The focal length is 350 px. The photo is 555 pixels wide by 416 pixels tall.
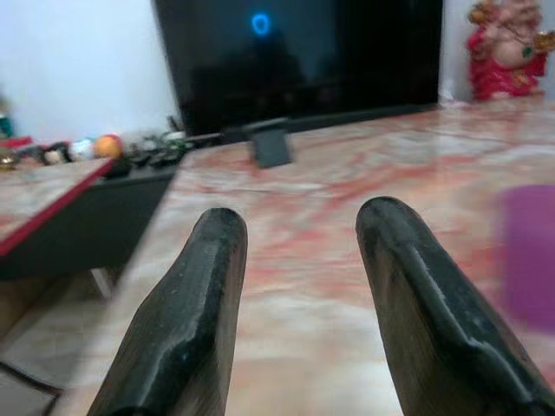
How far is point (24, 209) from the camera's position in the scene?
2.008ft

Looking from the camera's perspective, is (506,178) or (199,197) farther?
(199,197)

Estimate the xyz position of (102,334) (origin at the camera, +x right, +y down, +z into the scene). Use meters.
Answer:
(-0.143, 0.102, 0.278)

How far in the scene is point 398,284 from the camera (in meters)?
0.073

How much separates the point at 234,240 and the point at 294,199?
1.299 ft

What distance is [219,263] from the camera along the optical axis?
0.230ft

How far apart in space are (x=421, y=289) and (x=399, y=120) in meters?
0.876

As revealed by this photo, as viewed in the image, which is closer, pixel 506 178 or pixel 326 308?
pixel 326 308

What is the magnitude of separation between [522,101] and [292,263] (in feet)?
2.874

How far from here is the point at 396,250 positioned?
0.076 m

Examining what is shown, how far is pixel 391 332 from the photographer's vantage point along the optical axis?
3.19 inches

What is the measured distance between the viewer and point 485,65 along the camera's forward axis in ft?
4.080

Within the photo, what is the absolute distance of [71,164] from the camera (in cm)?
88.1

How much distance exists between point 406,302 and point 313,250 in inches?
11.37

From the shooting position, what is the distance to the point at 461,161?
51.3cm

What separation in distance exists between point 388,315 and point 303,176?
1.567 ft

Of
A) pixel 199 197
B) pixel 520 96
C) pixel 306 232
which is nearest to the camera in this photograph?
pixel 306 232

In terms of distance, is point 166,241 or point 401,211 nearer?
point 401,211

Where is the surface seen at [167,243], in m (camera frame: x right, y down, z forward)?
(-0.133, 0.044, 0.409)

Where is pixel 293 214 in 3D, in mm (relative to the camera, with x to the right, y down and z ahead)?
(16, 9, 438)

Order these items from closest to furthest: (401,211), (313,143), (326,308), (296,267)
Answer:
(401,211), (326,308), (296,267), (313,143)

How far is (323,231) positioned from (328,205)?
0.067m

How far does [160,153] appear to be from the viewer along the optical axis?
1344mm
